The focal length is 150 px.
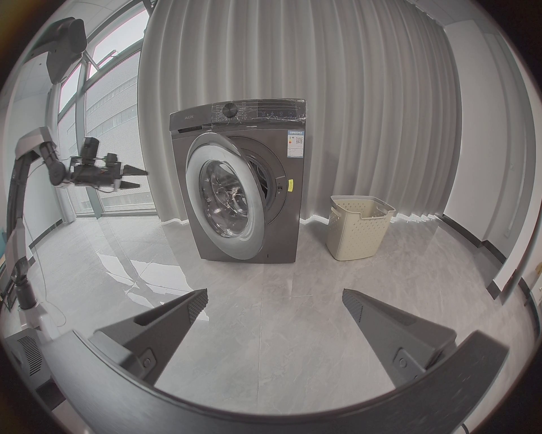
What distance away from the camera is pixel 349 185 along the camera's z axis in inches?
46.03

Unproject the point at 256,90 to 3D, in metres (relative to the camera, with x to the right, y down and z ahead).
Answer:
(-0.105, -0.866, 0.811)

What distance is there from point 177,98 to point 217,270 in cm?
129.6

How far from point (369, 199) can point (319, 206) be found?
1.524 ft

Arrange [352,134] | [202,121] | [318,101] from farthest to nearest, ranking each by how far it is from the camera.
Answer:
[352,134], [318,101], [202,121]

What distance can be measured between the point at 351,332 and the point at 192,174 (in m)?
0.954

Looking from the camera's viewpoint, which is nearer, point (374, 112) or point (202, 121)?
point (202, 121)

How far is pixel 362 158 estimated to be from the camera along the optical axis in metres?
1.056

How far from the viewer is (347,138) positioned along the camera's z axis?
1.011 m

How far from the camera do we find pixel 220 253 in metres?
0.833

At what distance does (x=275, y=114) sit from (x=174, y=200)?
3.892ft

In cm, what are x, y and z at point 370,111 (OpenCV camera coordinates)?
(78.8, -84.3, 87.5)

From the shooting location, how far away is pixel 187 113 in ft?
1.592

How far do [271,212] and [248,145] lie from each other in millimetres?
320

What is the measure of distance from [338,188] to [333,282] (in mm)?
803

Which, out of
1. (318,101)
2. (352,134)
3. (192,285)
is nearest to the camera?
(192,285)

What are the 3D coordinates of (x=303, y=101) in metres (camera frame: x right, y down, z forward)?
(0.122, -0.446, 0.471)

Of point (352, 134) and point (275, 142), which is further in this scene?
point (352, 134)

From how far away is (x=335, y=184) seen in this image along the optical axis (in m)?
1.164

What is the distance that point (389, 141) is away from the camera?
982mm

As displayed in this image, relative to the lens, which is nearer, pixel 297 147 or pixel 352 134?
pixel 297 147

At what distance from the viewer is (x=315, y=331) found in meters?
0.495

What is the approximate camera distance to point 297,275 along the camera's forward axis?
0.781m
